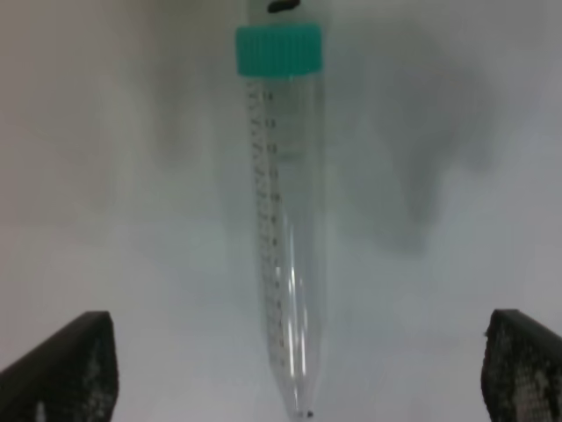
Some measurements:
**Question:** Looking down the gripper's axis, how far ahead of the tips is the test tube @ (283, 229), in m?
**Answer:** 0.054

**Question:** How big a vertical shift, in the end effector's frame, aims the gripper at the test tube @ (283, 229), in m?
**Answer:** 0.004 up

